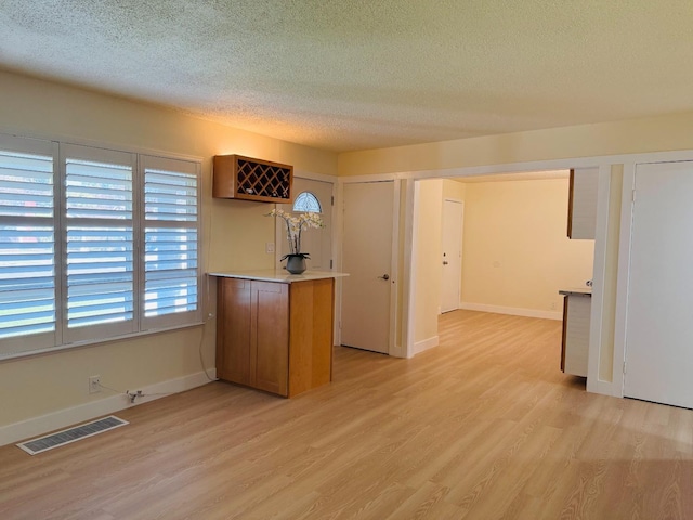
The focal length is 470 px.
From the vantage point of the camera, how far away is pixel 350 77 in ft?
10.1

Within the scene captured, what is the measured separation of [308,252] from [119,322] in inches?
90.0

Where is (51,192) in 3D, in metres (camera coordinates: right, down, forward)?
(-2.02, -0.46, 3.25)

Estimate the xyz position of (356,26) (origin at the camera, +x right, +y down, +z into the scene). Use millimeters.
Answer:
(51, -1147, 2332)

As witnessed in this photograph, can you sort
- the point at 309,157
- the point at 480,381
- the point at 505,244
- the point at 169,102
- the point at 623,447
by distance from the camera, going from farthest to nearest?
the point at 505,244
the point at 309,157
the point at 480,381
the point at 169,102
the point at 623,447

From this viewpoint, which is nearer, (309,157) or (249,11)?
(249,11)

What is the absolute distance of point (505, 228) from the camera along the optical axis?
28.5 feet

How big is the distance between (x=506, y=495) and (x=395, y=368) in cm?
245

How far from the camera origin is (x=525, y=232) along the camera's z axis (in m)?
8.45

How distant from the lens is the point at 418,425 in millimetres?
3535

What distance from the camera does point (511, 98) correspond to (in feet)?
11.4

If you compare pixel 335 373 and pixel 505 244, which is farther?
pixel 505 244

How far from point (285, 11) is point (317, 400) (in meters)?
2.97

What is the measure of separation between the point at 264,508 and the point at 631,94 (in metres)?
3.56

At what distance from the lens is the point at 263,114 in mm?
4070

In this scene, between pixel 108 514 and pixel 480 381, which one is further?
pixel 480 381

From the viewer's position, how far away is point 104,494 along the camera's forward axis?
2.53 m

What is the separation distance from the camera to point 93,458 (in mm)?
2934

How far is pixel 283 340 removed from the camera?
4.02 meters

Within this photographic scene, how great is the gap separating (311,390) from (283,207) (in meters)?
2.00

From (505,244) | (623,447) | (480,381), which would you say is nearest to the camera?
(623,447)

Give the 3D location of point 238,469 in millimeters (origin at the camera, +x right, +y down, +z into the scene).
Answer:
(-642, 1248, 2824)

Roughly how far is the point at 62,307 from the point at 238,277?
1381 millimetres
